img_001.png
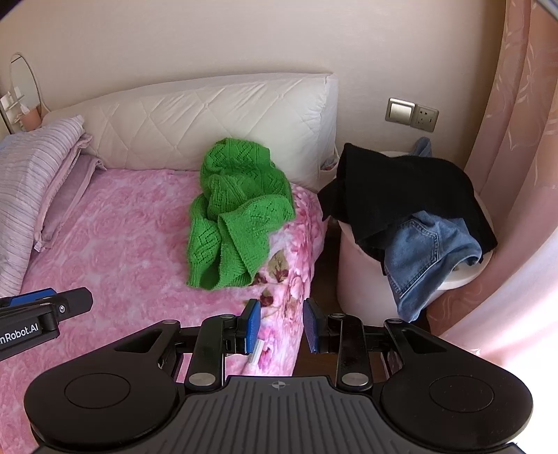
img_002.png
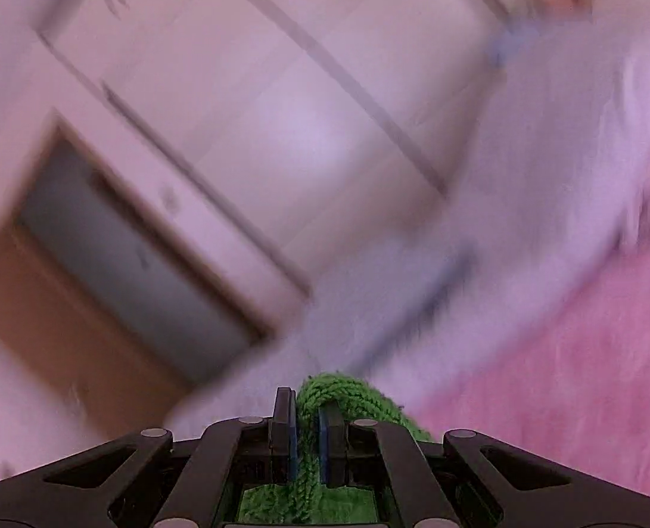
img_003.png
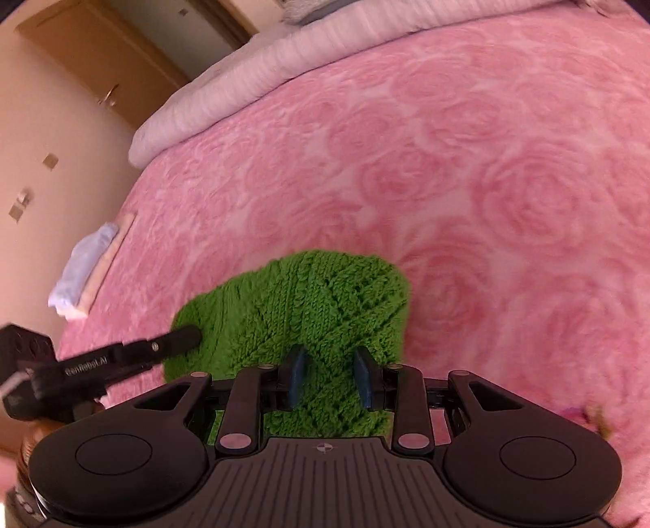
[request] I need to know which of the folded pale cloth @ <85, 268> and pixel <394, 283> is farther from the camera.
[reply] The folded pale cloth @ <85, 268>.
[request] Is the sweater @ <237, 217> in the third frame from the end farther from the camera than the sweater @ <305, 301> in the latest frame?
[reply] Yes.
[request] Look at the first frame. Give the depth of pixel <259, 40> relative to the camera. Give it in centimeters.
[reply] About 60 cm.
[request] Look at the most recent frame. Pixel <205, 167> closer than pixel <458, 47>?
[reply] No.
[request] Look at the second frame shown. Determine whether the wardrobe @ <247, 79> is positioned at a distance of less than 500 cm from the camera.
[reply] Yes.
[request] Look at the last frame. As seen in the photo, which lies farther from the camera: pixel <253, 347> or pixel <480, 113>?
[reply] Pixel <480, 113>.
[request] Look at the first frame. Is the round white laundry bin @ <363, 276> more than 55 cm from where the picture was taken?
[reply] Yes.
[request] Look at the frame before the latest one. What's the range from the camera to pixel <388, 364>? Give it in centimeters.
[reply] About 85 cm.
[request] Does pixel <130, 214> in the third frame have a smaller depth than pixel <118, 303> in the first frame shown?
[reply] No.
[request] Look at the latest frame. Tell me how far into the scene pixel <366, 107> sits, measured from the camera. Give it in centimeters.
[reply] About 39 cm.
